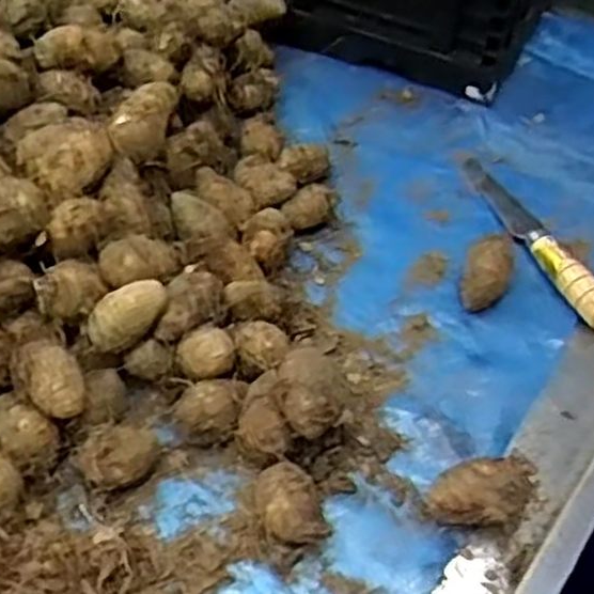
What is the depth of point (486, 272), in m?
0.59
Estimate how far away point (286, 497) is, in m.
0.46
